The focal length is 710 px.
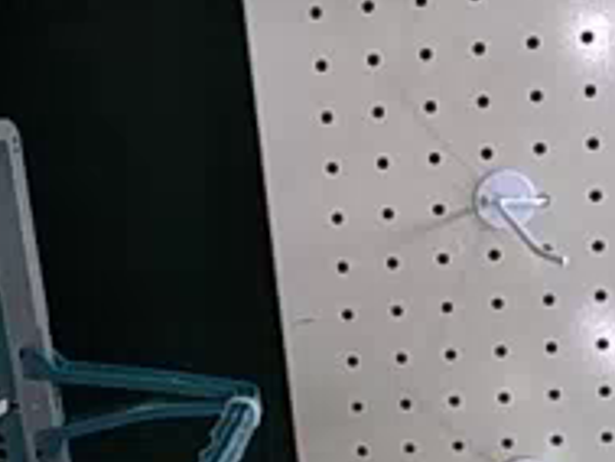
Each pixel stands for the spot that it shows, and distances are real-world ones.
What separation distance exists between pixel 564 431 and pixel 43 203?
36.7 cm

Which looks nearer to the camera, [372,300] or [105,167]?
[372,300]

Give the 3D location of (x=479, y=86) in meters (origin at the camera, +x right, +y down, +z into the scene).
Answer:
(0.096, -0.081, 0.387)

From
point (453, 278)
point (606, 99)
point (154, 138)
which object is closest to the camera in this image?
point (606, 99)

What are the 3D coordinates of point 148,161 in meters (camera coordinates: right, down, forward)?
(-0.105, -0.047, 0.464)

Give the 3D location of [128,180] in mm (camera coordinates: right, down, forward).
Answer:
(-119, -34, 470)

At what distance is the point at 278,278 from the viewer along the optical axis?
0.430 meters

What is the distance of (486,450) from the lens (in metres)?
0.434

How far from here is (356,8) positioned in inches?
15.15

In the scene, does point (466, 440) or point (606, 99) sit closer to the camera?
point (606, 99)

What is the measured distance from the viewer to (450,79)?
1.272ft

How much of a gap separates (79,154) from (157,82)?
0.244 feet

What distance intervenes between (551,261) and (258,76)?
199mm

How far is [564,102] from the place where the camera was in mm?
384

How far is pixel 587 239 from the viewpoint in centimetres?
39.9

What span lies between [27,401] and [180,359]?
0.124 m

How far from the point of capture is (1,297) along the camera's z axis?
0.375m

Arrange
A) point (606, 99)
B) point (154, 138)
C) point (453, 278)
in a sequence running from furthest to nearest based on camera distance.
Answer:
point (154, 138) → point (453, 278) → point (606, 99)

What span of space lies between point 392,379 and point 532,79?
0.638 ft

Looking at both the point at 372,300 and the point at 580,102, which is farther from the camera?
the point at 372,300

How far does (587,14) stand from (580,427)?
24.1 cm

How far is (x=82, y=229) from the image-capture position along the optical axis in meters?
0.484

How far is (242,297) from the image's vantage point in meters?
0.476
